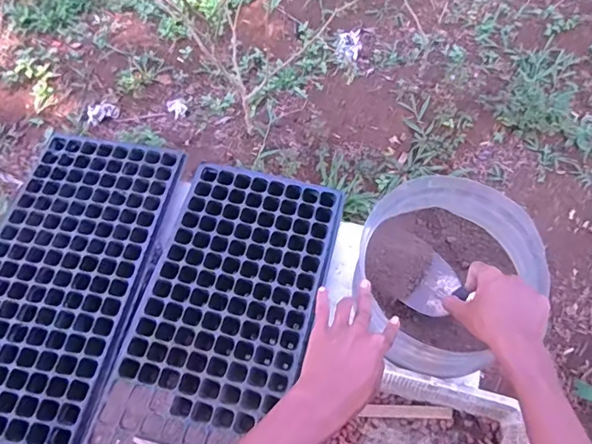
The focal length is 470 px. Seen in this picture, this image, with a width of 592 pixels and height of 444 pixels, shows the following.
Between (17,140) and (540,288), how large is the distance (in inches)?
80.83

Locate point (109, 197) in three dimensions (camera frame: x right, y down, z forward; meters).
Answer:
(-0.334, -0.046, 0.867)

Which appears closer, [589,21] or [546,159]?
[546,159]

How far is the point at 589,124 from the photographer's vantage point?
1.685m

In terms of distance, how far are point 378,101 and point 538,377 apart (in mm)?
1469

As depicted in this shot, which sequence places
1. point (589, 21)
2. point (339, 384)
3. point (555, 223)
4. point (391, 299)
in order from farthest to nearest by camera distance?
point (589, 21) → point (555, 223) → point (391, 299) → point (339, 384)

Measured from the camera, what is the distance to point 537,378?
0.417 metres

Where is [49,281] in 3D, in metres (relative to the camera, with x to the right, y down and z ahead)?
(-0.403, 0.097, 0.798)

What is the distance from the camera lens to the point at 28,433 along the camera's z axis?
0.693 meters

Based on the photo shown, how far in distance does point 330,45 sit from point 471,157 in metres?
0.804

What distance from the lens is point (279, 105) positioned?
1.882 m

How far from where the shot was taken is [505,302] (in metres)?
0.492

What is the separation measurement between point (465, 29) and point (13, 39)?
2.039 meters

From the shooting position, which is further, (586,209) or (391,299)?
(586,209)

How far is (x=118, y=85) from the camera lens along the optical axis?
199.2 cm

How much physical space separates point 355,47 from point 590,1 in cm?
111.3

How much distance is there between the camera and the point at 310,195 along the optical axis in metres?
0.842

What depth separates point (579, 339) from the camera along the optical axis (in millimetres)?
1417

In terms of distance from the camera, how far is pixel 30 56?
2041 mm

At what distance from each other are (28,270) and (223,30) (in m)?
1.571

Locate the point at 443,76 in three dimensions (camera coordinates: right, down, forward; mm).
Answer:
(560, -550, 1726)

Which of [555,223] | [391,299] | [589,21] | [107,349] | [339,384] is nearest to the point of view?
[339,384]

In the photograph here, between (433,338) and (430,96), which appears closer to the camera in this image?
(433,338)
